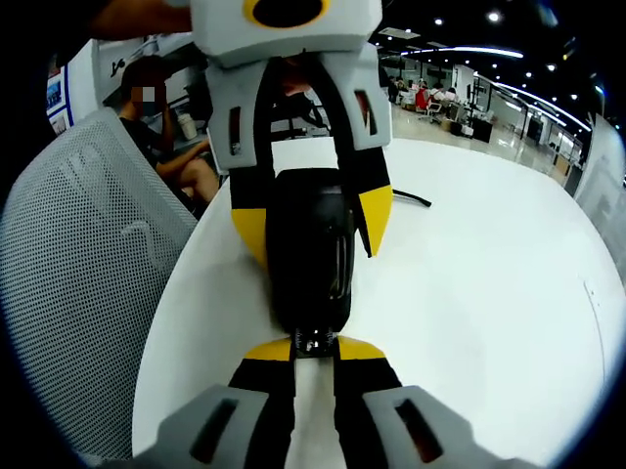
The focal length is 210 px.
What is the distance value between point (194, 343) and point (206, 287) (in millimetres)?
52

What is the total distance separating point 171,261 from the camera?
19.4 centimetres

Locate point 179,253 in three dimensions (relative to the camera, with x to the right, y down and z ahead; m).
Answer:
(-0.161, 0.015, 0.205)

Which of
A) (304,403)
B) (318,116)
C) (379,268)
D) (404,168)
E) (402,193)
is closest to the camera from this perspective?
(304,403)

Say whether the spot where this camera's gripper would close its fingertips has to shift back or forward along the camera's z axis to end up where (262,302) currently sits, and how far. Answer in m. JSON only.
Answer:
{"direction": "forward", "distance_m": 0.023}

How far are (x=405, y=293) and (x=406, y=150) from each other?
0.323 metres

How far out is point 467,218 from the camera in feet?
0.676

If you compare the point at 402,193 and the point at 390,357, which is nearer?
the point at 390,357

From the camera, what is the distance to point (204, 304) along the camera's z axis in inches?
5.76

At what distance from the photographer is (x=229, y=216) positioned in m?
0.229

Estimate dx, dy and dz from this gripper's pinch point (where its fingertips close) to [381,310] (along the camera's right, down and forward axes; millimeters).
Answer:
(43, -12, 13)

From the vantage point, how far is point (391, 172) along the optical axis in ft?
0.939

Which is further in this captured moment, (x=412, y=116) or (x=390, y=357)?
(x=412, y=116)

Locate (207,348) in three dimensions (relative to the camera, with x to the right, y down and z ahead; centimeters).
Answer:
(-7.8, 7.8, 12.0)

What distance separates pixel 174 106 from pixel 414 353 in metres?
1.448

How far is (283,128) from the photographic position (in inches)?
32.48

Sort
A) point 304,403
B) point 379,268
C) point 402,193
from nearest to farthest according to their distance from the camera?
1. point 304,403
2. point 379,268
3. point 402,193

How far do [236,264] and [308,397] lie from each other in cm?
12.6

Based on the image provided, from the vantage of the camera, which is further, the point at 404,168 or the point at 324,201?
the point at 404,168

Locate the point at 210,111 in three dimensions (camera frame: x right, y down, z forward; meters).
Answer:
(-0.058, -0.071, 0.086)

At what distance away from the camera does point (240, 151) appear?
9.6 cm

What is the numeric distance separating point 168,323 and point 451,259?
0.260m

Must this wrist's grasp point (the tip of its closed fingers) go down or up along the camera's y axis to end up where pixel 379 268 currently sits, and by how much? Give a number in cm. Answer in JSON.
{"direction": "up", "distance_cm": 3.9}

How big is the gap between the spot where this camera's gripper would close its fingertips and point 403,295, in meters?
0.069

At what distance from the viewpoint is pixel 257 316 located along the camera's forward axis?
0.140 meters

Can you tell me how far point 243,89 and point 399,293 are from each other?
0.170 meters

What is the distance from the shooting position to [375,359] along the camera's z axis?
0.080 metres
